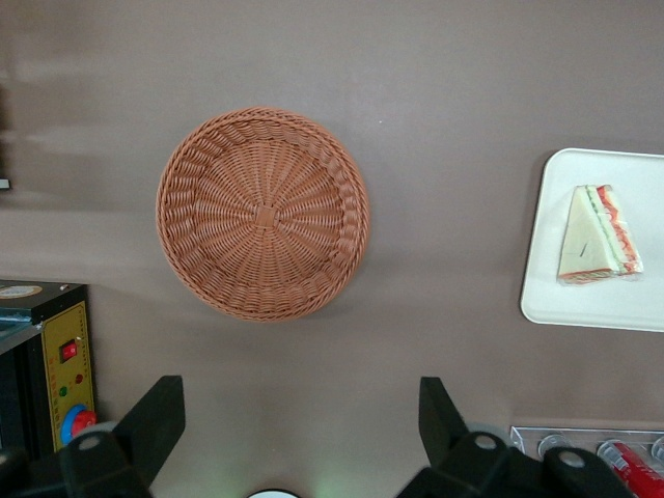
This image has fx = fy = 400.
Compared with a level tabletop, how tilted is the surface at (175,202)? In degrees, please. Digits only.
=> 57
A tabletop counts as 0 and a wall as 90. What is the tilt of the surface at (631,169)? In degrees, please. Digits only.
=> 1
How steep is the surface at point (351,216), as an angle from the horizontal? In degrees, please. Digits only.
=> 55
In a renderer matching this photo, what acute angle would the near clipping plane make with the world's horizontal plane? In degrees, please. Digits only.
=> 11
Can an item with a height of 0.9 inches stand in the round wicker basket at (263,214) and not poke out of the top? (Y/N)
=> Y
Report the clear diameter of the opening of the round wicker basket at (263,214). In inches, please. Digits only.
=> 10.8
